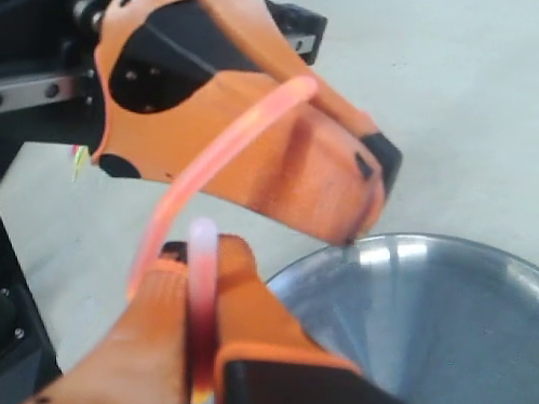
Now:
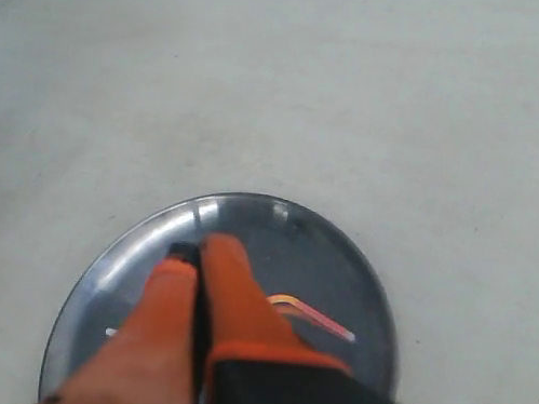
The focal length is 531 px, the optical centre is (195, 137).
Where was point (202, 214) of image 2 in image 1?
[402, 254]
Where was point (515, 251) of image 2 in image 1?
out of view
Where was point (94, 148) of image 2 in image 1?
hidden
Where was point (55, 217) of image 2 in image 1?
[237, 223]
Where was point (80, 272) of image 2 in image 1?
hidden
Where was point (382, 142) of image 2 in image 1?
out of view
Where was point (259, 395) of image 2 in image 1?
on the gripper
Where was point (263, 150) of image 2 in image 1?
[496, 190]
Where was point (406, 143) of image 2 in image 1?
out of view
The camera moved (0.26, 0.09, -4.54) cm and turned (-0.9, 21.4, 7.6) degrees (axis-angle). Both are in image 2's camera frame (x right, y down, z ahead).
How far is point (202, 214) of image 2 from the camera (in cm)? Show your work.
In image 1: (402, 254)
Lens distortion: small
With the camera's turn undone = (402, 254) rotated by (0.9, -21.4, -7.6) degrees = (206, 223)
Parallax in y = 223 - 214 = 9 px, too small to triangulate
Depth ≈ 47.6 cm
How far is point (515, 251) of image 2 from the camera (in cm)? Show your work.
In image 1: out of view, so can't triangulate
Depth ≈ 37.5 cm
